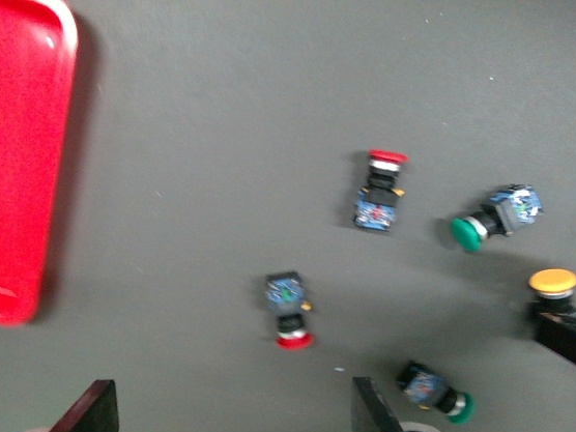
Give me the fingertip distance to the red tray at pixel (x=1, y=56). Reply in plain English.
From the fingertips, the distance to the red tray at pixel (x=1, y=56) comes to 16.3 inches.
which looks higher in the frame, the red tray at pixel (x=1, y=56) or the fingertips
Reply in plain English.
The red tray at pixel (x=1, y=56) is higher in the frame.
